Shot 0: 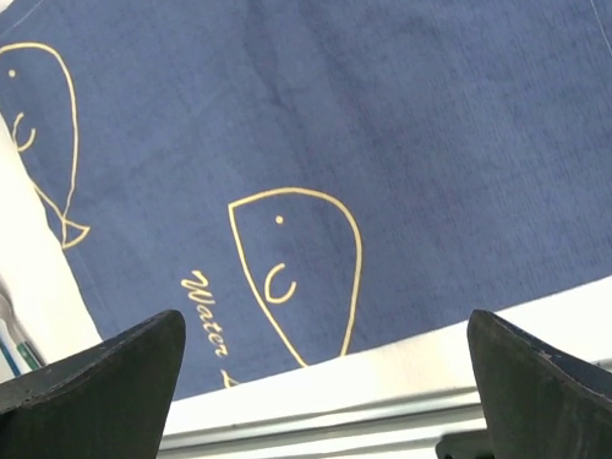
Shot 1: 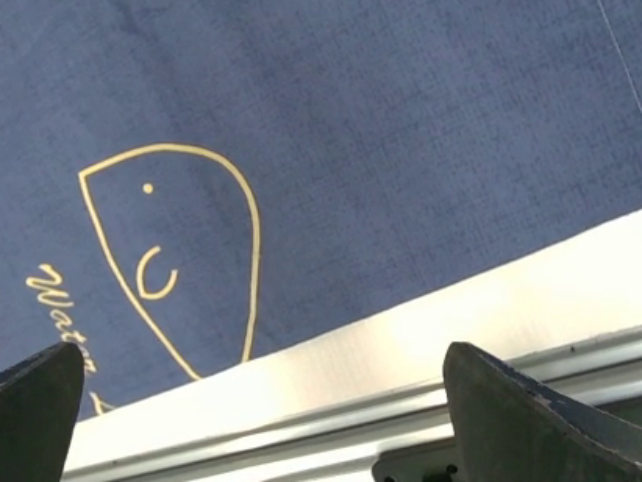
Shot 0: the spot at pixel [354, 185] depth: 36.8 cm
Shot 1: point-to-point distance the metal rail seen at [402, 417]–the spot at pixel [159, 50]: 26.1 cm
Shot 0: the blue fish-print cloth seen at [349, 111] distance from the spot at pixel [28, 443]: 31.9 cm
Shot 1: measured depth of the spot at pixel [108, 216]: 38.6 cm
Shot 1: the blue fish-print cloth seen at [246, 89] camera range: 34.4 cm
